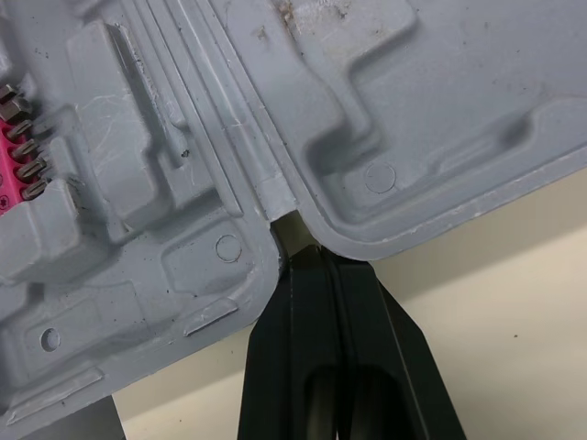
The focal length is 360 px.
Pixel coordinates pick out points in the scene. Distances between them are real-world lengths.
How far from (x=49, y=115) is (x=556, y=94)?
156mm

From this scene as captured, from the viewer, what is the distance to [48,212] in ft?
0.357

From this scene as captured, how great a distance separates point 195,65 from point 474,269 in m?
0.096

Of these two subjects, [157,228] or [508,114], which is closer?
[508,114]

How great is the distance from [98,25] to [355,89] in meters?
0.084

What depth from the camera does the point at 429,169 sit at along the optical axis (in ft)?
0.296

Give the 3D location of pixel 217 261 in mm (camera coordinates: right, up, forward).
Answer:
(-22, -11, 105)

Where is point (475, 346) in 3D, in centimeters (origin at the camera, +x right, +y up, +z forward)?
(4.9, -3.3, 9.5)

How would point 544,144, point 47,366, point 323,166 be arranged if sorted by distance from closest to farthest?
1. point 544,144
2. point 323,166
3. point 47,366

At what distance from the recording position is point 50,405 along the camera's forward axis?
9.6cm

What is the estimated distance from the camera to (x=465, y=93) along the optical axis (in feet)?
0.296

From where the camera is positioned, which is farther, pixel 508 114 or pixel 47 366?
pixel 47 366

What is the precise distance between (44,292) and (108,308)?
27 mm

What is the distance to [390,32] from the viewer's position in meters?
0.094

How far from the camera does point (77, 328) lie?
0.116 metres

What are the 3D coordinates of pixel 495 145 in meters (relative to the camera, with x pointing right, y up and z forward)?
(0.048, 0.018, 0.083)

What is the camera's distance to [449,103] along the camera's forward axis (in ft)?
0.300

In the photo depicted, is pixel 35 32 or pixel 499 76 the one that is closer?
pixel 499 76

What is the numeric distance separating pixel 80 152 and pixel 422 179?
0.360 ft

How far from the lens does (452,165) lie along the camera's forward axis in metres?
0.088

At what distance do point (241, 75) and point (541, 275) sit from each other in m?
0.097

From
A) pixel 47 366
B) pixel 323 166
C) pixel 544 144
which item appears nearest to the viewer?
pixel 544 144

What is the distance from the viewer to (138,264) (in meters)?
0.112
